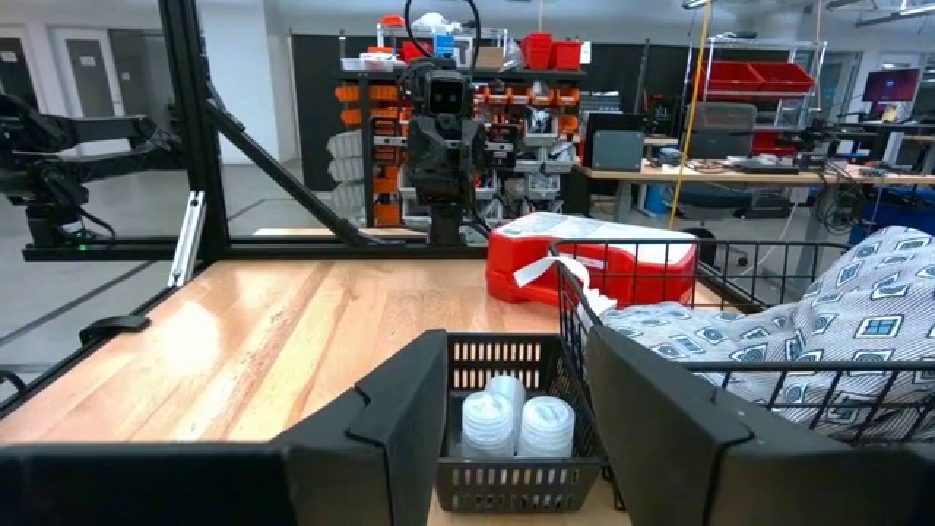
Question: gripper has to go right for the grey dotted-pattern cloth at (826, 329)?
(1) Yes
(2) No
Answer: 1

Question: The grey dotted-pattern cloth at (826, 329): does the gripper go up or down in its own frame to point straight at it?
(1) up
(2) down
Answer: 2

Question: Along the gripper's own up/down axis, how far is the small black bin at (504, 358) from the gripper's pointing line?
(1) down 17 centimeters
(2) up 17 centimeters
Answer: 1

